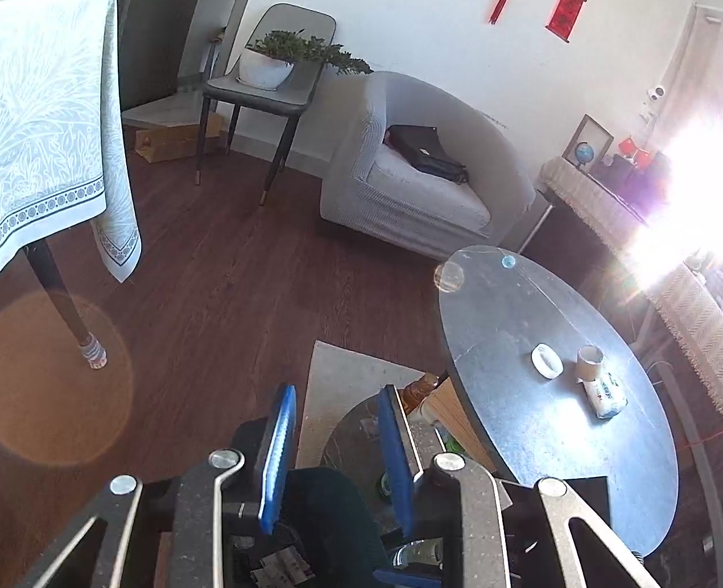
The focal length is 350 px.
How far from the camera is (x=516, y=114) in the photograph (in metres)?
1.46

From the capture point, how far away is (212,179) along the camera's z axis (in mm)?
1349

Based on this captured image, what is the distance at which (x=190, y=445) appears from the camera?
59.1 centimetres

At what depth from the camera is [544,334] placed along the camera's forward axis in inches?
15.17

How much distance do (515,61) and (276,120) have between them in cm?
121.8

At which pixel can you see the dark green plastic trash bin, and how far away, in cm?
(335, 555), 43.8 cm

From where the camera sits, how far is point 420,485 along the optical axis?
77mm

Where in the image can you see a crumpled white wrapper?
(608, 395)

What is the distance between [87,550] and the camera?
40 millimetres

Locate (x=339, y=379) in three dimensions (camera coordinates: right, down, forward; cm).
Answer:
(-5.4, 21.7, 86.7)

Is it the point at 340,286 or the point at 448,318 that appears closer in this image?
the point at 448,318

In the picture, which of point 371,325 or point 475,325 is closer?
point 475,325

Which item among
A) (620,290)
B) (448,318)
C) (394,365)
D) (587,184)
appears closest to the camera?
(448,318)

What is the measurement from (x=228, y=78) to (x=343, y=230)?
0.80m

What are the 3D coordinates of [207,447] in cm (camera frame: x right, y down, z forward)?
(-30.6, 30.7, 60.4)

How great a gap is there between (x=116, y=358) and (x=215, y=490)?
0.78 metres

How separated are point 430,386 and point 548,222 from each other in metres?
1.31

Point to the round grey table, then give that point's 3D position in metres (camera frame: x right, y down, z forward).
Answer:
(511,338), at (0.160, 0.046, 0.345)

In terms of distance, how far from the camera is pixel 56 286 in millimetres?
421

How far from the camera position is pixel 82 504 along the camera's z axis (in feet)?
1.29
